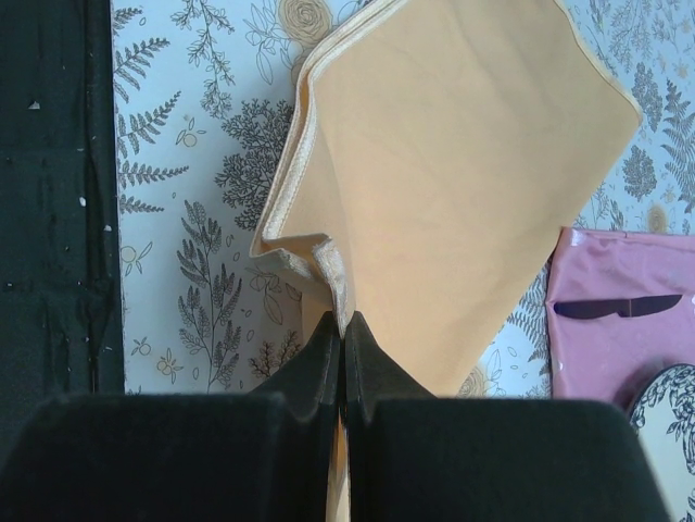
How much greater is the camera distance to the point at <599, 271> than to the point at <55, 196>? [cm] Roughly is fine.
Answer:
About 18 cm.
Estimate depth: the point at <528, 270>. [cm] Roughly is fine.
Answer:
About 36 cm.
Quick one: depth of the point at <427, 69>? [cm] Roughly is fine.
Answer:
About 32 cm.
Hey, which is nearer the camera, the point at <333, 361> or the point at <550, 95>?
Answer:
The point at <333, 361>.
